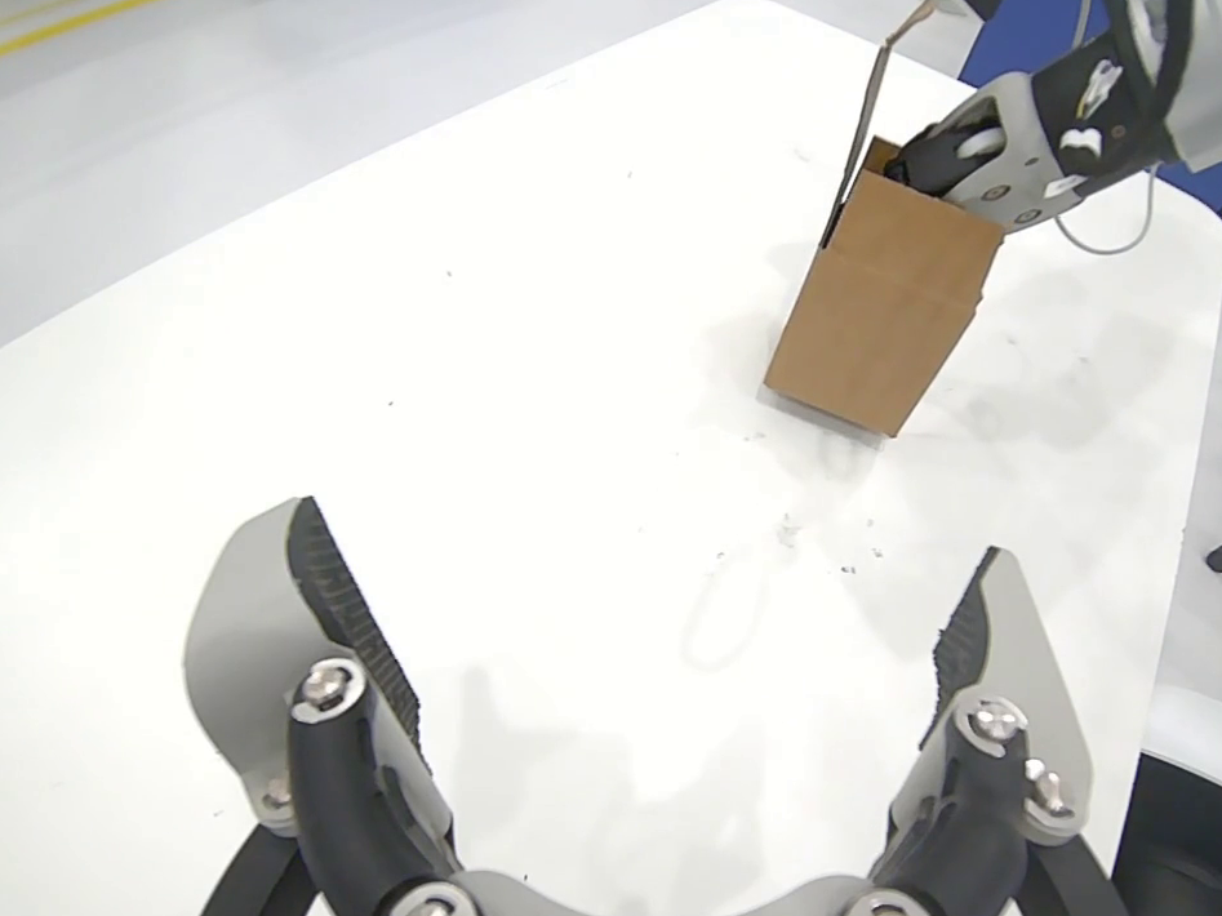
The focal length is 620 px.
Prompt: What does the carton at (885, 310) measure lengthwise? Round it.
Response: 11 cm or so.

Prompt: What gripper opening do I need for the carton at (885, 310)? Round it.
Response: Maybe 8 cm.

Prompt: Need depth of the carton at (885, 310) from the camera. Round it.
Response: About 29 cm.

